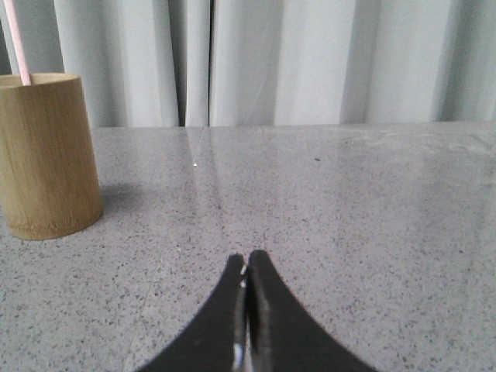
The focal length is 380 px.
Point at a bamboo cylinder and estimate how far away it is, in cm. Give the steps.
Location: (50, 199)
Opposite edges: (45, 74), (53, 237)
Apparent span = √((53 - 45)² + (237 - 74)²) = 163 px
True span ≈ 14.6 cm
Distance from the camera = focal length × true span / apparent span = 380 × 14.6 / 163 = 34.0 cm
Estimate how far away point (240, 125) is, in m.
0.69
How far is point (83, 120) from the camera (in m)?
0.32
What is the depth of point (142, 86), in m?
0.66
